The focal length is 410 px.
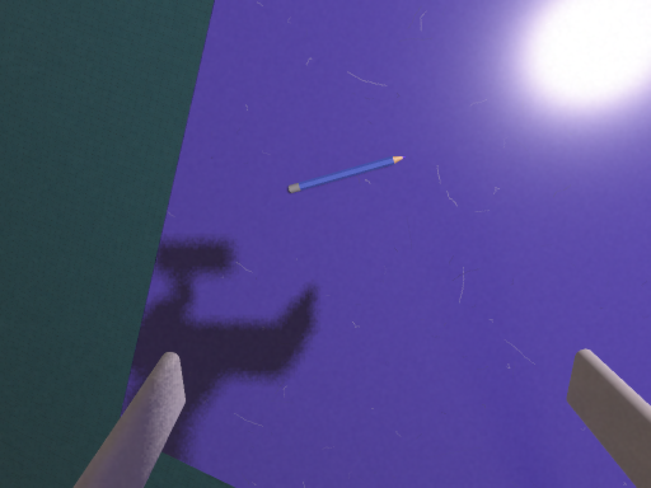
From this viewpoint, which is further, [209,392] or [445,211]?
[209,392]

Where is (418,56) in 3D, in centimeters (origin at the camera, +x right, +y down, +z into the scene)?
(7.2, -14.5, 32.0)

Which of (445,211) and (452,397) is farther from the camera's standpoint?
(452,397)

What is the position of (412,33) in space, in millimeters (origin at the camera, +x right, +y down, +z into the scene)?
(67, -161, 317)

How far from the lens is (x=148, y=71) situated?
1.259m

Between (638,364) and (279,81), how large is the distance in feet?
1.244

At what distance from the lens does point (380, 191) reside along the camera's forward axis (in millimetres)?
351

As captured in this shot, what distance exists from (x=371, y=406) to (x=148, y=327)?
0.803 ft

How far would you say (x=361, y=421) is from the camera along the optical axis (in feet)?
1.341

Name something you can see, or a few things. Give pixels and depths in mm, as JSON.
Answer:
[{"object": "pencil", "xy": [345, 173], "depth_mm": 346}]

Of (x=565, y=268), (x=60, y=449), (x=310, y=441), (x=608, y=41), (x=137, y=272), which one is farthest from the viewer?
(x=60, y=449)

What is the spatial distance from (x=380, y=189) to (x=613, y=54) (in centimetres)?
19.0

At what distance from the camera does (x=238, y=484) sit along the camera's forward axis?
462mm

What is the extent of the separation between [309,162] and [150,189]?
114.8cm

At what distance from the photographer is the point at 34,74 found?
1.341 m

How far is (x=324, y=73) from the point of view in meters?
0.337

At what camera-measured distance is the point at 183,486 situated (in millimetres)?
1639

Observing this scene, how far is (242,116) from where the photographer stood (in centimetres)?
36.0
